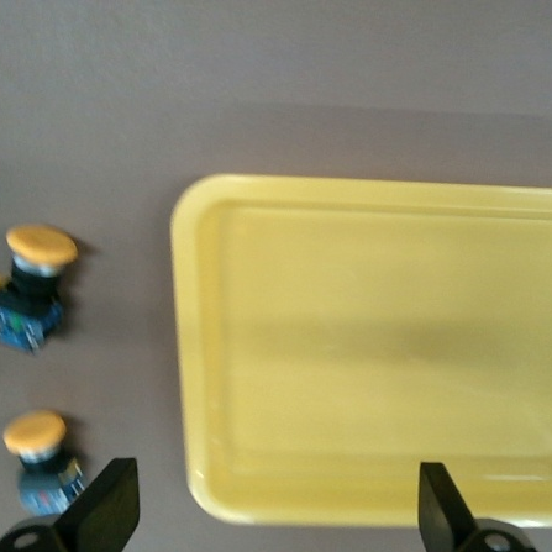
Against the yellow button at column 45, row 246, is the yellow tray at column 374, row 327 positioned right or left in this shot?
right
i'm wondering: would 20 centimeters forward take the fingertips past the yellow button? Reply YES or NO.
YES
